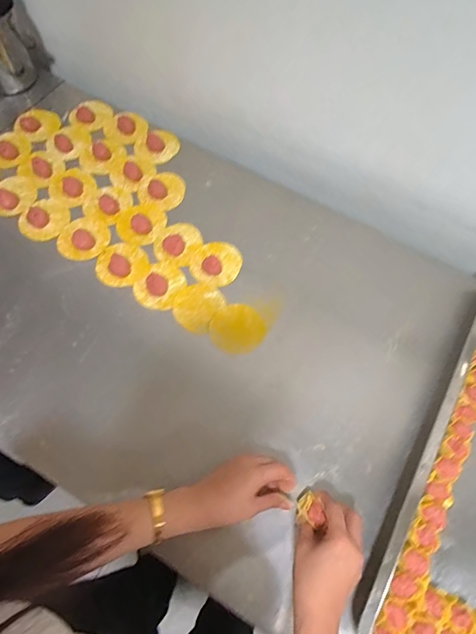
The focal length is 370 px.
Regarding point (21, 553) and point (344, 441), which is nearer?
point (21, 553)

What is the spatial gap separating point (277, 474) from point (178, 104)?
865 millimetres

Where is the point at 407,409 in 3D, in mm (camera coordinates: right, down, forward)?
(250, 135, 550)

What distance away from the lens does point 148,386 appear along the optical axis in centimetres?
54.1

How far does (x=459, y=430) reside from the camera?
503 mm

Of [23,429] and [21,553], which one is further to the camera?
[23,429]

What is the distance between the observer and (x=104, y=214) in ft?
2.15

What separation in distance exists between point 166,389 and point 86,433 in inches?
4.79

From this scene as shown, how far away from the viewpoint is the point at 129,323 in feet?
1.90

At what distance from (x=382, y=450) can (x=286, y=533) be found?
171 mm

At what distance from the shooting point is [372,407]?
1.772ft

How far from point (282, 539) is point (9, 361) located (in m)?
0.45

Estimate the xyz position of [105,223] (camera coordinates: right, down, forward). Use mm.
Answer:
(-230, -163, 651)

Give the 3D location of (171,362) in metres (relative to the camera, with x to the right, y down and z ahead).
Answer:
(-0.097, 0.068, 0.553)

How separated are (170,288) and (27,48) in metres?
0.57

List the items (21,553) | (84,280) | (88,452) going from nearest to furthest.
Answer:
1. (21,553)
2. (88,452)
3. (84,280)

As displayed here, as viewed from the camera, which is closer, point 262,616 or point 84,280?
point 262,616

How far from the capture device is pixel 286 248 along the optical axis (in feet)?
2.12

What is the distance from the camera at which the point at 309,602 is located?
364 millimetres

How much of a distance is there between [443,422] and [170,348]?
38.8 cm

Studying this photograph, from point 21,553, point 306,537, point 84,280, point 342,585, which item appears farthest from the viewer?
point 84,280

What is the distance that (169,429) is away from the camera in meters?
0.53

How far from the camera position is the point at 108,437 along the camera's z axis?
1.698ft
